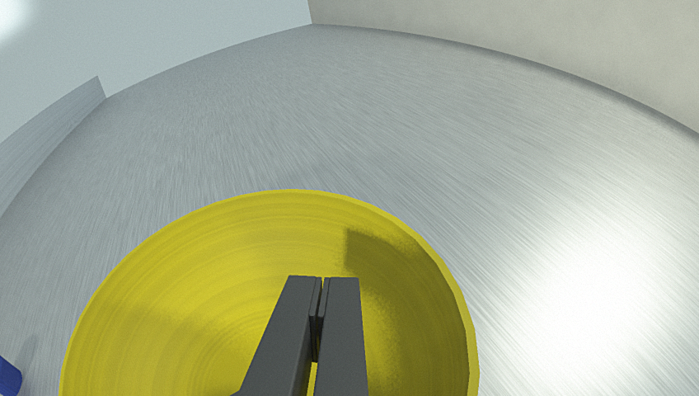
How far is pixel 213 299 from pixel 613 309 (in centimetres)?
22.8

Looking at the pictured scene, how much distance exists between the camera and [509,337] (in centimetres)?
13.1

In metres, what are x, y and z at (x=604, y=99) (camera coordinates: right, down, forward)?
(0.371, -0.143, 0.333)

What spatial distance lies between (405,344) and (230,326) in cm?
9.6

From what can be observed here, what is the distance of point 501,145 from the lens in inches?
10.54

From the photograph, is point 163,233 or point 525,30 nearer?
point 163,233

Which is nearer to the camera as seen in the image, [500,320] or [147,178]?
[500,320]

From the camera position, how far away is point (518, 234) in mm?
182

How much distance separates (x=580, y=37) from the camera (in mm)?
374

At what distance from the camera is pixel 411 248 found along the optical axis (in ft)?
0.401

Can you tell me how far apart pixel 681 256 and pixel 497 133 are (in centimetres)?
20.9

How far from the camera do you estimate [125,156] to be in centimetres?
41.4

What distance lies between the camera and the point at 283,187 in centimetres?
26.5

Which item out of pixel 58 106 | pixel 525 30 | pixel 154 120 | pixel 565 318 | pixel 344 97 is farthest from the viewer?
pixel 58 106

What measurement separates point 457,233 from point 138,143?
20.28 inches

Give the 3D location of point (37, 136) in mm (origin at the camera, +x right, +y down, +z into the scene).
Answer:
(-904, -178, 571)

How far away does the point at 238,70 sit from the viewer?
738mm
